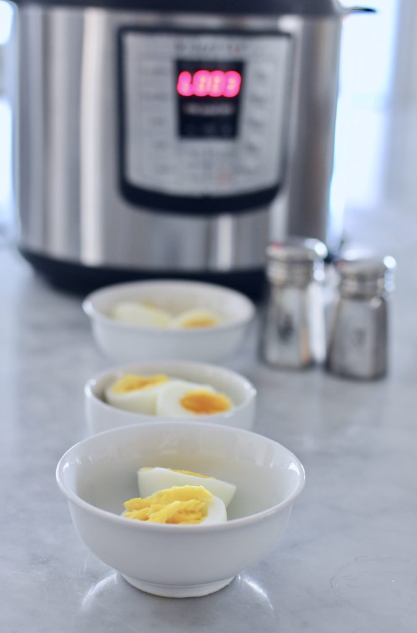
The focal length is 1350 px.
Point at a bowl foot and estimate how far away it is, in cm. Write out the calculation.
Pixel: (179, 588)
Endpoints: (125, 579), (230, 583)
Span in the image = √((230 - 125)² + (583 - 579)²) = 105 px
Actual span ≈ 5.0 cm
Distance = focal length · actual span / span in the image = 1350 · 5.0 / 105 = 64.3 cm
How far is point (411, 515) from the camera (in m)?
0.727
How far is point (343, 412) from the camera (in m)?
0.867
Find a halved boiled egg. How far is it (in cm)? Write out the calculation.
Pixel: (178, 507)
Endpoints: (125, 507), (225, 507)
Span in the image = 225 - 125 = 100 px
Actual span ≈ 4.8 cm
Distance = focal length · actual span / span in the image = 1350 · 4.8 / 100 = 64.8 cm
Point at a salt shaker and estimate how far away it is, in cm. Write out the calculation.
Pixel: (294, 305)
Endpoints: (291, 368), (297, 237)
Span in the image = √((297 - 291)² + (368 - 237)²) = 131 px
Actual span ≈ 9.2 cm
Distance = focal length · actual span / span in the image = 1350 · 9.2 / 131 = 94.8 cm
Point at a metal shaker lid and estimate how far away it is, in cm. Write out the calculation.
Pixel: (366, 275)
Endpoints: (340, 277), (393, 273)
Span in the image = √((393 - 340)² + (277 - 273)²) = 53 px
Actual span ≈ 3.7 cm
Distance = focal length · actual span / span in the image = 1350 · 3.7 / 53 = 94.2 cm
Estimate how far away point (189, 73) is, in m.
0.979
